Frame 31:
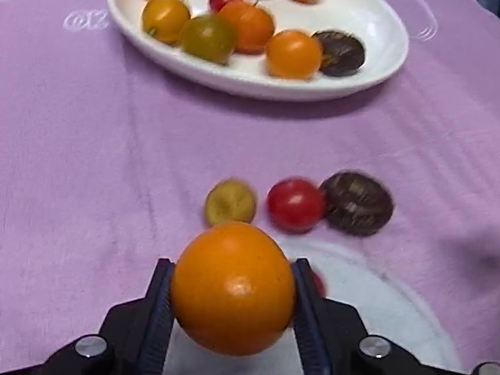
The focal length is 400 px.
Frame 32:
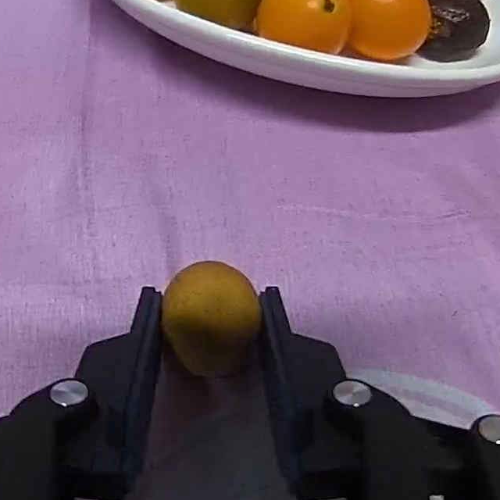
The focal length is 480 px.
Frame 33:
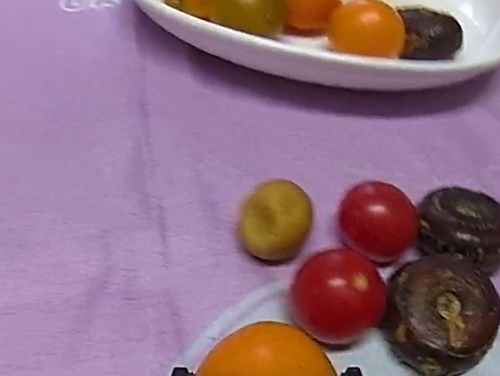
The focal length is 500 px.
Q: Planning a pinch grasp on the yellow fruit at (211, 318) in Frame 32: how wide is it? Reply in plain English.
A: The yellow fruit at (211, 318) in Frame 32 is roughly 2.3cm across.
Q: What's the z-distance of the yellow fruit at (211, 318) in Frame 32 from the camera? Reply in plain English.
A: The yellow fruit at (211, 318) in Frame 32 has a depth from the camera of 10.4cm.
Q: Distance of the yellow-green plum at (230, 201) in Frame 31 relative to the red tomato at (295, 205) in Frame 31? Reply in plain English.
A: The direct distance between the red tomato at (295, 205) in Frame 31 and the yellow-green plum at (230, 201) in Frame 31 works out to 3.4cm.
